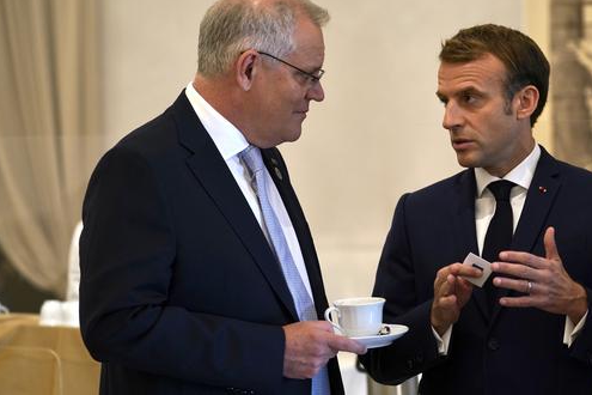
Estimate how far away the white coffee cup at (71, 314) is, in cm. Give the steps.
Endpoints: (70, 300), (71, 326)
True size: about 9.5 cm
Apparent size = sqrt((71 - 70)^2 + (326 - 300)^2) = 26 px
Focal length: about 2170 px
Depth = focal length * true size / apparent size = 2170 * 9.5 / 26 = 792.9 cm
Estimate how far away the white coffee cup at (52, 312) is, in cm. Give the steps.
Endpoints: (51, 299), (51, 325)
True size: about 9.6 cm
Apparent size = 325 - 299 = 26 px
Depth = focal length * true size / apparent size = 2170 * 9.6 / 26 = 801.2 cm
